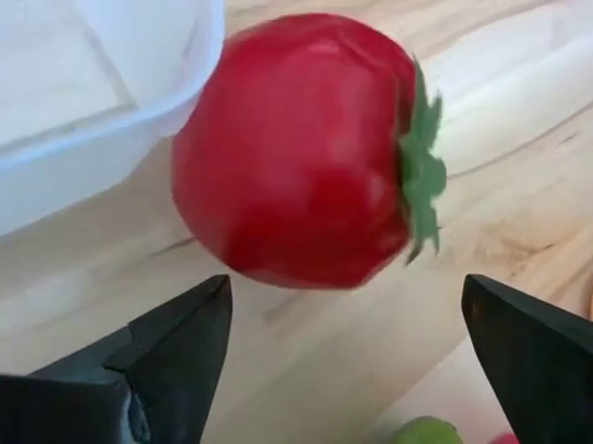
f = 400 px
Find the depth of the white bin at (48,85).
approx. 11.5 centimetres
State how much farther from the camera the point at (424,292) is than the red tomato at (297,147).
approx. 7.9 centimetres
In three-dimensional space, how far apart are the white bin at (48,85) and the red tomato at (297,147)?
approx. 8.4 centimetres
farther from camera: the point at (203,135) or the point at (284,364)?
the point at (284,364)
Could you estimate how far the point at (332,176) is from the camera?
approx. 7.6 centimetres
